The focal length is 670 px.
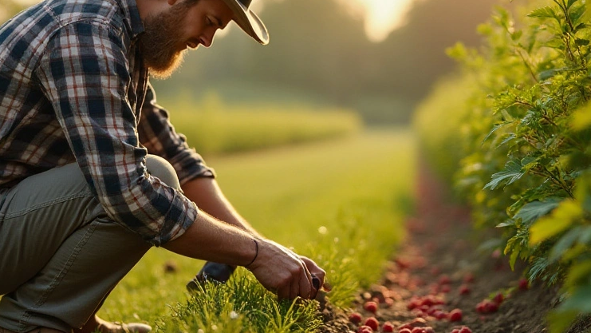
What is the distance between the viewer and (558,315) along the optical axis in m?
1.59

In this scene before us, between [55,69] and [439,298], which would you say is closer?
[55,69]

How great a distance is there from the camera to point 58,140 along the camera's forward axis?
9.61ft

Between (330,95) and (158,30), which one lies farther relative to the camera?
(330,95)

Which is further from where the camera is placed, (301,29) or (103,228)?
(301,29)

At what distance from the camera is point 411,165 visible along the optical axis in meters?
15.9

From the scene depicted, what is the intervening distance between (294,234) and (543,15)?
320cm

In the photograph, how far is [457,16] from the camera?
63674mm

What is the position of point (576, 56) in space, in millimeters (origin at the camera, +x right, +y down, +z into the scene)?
(1074, -422, 2563)

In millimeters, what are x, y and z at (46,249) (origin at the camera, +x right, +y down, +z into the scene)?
(-1017, 338, 2735)

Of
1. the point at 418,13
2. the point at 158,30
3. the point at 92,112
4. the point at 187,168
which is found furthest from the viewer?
the point at 418,13

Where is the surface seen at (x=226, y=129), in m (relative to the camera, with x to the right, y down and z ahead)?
(-2.43, -1.31, 23.63)

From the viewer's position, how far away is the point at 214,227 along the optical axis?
260 cm

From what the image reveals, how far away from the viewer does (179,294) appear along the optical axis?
3.68 metres

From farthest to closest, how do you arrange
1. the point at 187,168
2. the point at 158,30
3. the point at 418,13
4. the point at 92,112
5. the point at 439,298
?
the point at 418,13 > the point at 439,298 > the point at 187,168 > the point at 158,30 > the point at 92,112

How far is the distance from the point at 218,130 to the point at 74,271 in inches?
782

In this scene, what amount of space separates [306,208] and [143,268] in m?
2.97

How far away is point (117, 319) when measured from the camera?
11.7 feet

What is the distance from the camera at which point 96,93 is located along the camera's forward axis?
2.45 metres

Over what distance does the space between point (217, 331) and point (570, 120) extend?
1.41m

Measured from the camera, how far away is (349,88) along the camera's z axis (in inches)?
2758

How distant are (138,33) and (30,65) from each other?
47cm

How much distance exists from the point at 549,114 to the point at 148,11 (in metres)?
1.70
